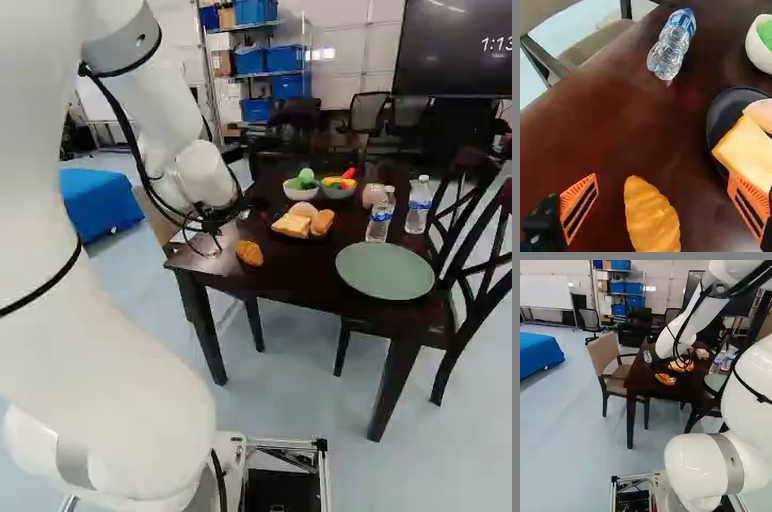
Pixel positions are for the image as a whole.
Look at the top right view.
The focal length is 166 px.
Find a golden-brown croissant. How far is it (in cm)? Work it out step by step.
Location: (653, 231)
Endpoints: (628, 234), (679, 229)
Apparent size = √((679 - 628)² + (234 - 229)²) = 51 px
Actual size ≈ 6.5 cm
Distance = focal length × actual size / apparent size = 166 × 6.5 / 51 = 21.2 cm
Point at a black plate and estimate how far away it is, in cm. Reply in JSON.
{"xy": [720, 106], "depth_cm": 34.2}
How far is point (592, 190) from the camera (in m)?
0.17
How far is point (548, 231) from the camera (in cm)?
10.6
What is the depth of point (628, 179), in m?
0.23
